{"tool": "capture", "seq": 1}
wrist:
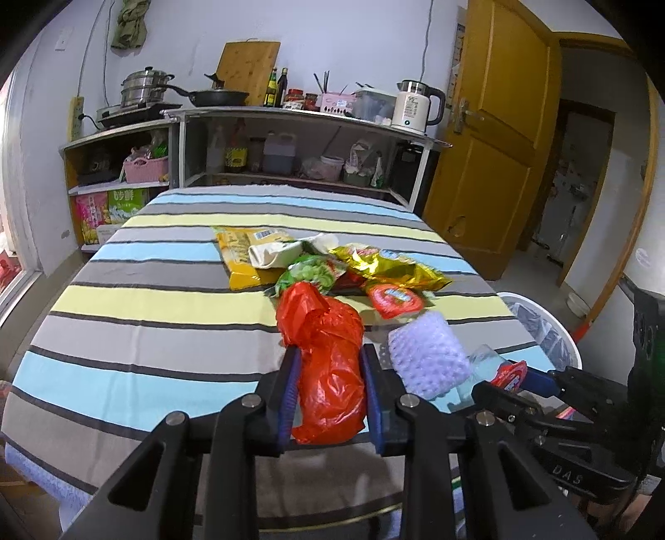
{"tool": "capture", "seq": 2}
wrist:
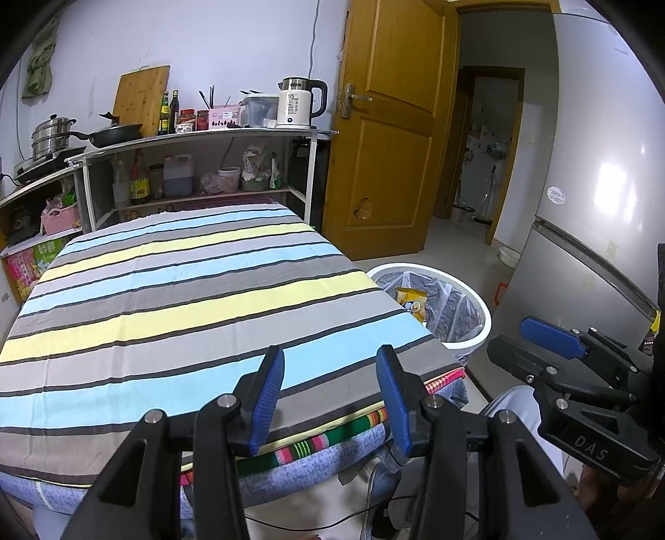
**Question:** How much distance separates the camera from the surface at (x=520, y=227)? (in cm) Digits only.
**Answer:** 189.1

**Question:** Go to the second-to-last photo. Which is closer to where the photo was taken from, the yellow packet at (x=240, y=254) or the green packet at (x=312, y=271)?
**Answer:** green packet

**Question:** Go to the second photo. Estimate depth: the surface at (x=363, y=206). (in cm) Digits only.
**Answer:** 133.1

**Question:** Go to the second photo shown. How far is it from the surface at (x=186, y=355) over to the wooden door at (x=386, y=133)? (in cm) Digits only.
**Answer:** 133.8

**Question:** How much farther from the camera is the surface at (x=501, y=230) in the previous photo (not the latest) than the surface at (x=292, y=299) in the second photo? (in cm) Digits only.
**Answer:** 97.8

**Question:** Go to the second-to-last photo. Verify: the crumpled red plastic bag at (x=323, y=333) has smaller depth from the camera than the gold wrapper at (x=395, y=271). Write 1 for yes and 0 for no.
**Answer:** 1

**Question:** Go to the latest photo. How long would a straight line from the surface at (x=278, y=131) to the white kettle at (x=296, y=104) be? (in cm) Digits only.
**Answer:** 14.0

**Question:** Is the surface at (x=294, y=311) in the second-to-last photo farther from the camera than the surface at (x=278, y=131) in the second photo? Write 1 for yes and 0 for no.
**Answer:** 0

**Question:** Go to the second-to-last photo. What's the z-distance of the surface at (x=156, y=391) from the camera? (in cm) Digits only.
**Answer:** 13.5

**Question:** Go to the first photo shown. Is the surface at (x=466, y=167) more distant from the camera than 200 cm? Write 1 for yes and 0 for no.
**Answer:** 0

